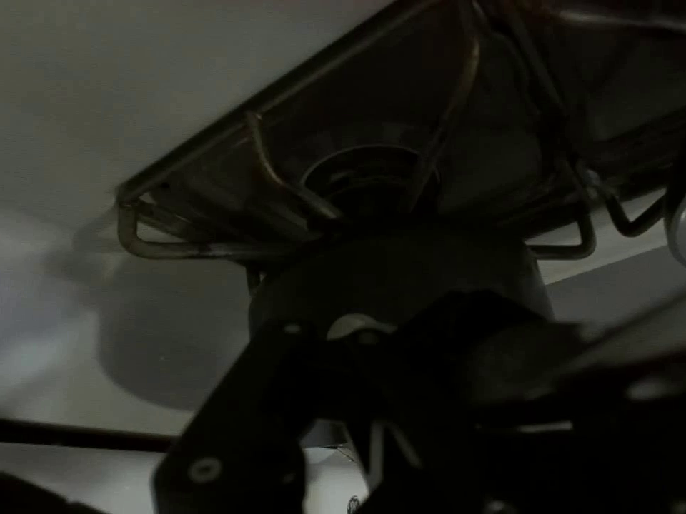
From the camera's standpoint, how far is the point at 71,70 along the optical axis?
21.8 cm

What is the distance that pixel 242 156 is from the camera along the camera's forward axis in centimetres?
27.5

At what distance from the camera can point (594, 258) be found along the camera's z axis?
1.272 feet

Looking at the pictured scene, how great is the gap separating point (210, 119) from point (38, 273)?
0.166 meters

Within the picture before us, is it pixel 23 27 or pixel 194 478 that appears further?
pixel 23 27

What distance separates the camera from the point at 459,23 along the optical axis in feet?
0.675

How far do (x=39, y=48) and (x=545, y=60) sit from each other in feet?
0.677

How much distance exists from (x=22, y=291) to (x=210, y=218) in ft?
0.402

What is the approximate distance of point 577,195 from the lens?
33.2 centimetres

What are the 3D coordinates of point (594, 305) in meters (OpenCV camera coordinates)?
(0.212, 0.041, 0.432)

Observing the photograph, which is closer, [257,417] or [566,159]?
[257,417]

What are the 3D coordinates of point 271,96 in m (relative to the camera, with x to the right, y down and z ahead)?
(-0.032, -0.072, 0.238)

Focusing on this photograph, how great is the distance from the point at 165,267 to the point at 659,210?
0.307m

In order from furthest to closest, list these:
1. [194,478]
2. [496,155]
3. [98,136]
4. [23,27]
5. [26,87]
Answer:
[496,155], [98,136], [26,87], [23,27], [194,478]

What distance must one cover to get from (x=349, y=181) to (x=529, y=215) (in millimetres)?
132

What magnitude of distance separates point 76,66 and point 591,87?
8.79 inches

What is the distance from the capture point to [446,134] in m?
0.215

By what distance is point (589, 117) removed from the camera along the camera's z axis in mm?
253

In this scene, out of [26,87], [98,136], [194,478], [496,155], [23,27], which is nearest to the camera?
[194,478]

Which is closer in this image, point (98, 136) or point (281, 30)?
point (281, 30)

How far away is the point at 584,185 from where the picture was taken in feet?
1.039

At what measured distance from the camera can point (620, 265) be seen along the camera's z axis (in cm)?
40.2

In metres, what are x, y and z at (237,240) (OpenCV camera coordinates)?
(-0.068, -0.010, 0.341)
